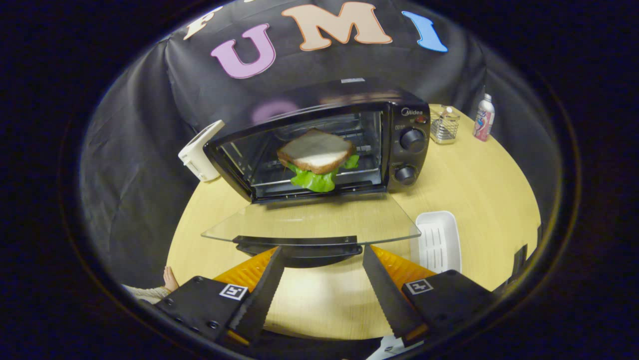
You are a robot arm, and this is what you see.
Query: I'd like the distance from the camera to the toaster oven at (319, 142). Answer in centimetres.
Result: 28.2 centimetres
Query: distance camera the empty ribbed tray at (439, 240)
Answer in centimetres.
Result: 19.9 centimetres
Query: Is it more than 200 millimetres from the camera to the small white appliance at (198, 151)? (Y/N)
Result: Y
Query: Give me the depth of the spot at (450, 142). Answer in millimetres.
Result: 355 millimetres
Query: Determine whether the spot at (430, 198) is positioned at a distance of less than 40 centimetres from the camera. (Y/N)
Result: Y
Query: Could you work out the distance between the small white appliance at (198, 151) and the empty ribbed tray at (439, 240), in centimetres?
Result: 64.5 centimetres
